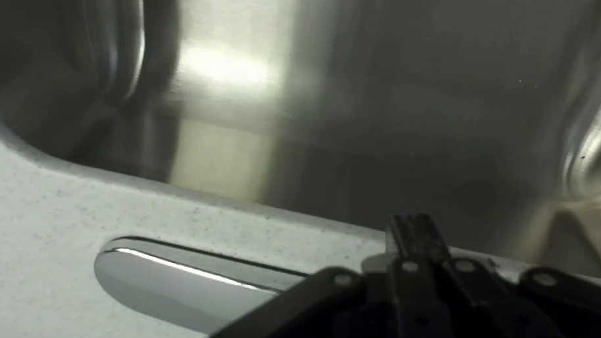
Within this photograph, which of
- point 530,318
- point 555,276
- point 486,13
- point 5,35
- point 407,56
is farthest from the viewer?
point 407,56

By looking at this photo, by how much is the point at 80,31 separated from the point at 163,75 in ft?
0.21

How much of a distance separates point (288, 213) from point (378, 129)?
150 millimetres

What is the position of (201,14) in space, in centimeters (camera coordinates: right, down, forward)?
(-7.3, -11.4, 36.4)

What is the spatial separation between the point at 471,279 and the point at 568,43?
0.928 ft

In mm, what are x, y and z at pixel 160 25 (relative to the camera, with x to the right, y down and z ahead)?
(-104, -106, 366)

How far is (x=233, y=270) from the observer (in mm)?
280

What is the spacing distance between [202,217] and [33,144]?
0.10 meters

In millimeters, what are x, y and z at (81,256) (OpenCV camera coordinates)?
(-135, 54, 301)

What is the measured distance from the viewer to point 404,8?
34.5 centimetres

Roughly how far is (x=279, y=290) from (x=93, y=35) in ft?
0.74

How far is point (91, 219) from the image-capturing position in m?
0.28

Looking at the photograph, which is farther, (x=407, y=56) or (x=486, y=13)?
(x=407, y=56)

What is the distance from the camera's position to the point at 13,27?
280 millimetres

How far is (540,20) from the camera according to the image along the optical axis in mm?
332

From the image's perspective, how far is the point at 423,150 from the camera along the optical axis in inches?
15.20

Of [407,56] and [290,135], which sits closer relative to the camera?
[407,56]

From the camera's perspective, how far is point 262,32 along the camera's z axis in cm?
36.7

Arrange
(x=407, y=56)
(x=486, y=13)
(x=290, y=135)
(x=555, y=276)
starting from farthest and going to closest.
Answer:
(x=290, y=135)
(x=407, y=56)
(x=486, y=13)
(x=555, y=276)

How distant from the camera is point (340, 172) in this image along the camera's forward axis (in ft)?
1.19

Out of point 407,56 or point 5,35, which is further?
point 407,56

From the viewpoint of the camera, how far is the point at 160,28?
36.7cm

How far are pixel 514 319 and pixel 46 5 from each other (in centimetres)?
32.9
